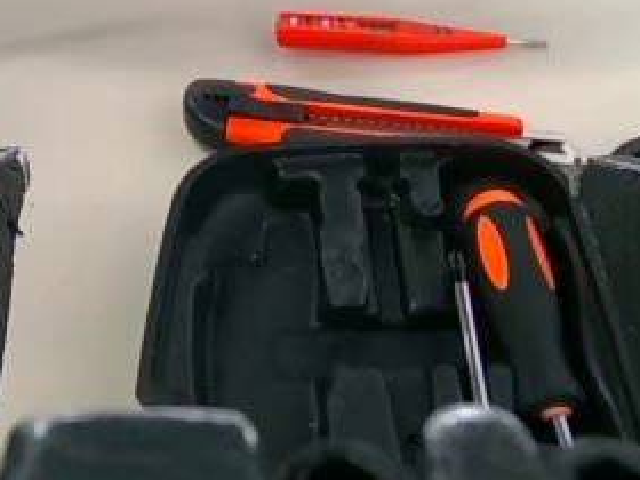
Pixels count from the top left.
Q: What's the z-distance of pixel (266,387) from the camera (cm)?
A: I'd estimate 28.6 centimeters.
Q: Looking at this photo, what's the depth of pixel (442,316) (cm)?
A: Its depth is about 30.1 centimeters.
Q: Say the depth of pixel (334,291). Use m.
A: Around 0.296 meters.
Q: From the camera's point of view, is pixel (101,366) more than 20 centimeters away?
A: Yes.
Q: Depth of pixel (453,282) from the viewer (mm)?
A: The depth is 303 millimeters.
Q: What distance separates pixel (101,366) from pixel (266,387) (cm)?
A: Approximately 5.5 centimeters.
